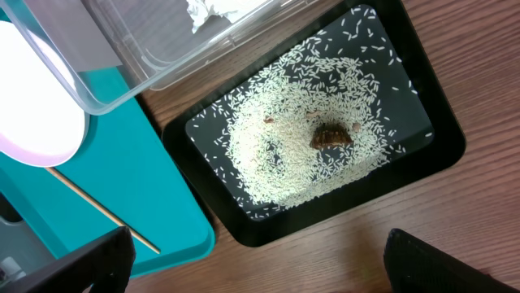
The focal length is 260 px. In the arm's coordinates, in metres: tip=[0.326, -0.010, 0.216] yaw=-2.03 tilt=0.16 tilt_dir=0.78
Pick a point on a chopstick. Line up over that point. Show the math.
Chopstick: pixel (53, 171)
Where the gripper would land: (288, 105)
Offset right in the picture ≈ -0.343 m
Offset up in the picture ≈ -0.114 m
Picture right, in the arm's axes = (cos(yaw), sin(yaw)) = (cos(-2.03), sin(-2.03)) = (-0.443, -0.896)
Picture up, in the arm's axes = (-sin(yaw), cos(yaw)) = (0.896, -0.443)
Move = offset right × picture right + offset up × picture up = -0.343 × (-0.443, -0.896) + (-0.114) × (0.896, -0.443) = (0.050, 0.358) m
New position = tip + move = (0.326, -0.010) + (0.050, 0.358) = (0.376, 0.348) m
Distance to move = √(0.050² + 0.358²) = 0.361 m
Lined up already (within 0.02 m)? 0.361 ≥ 0.02, so no
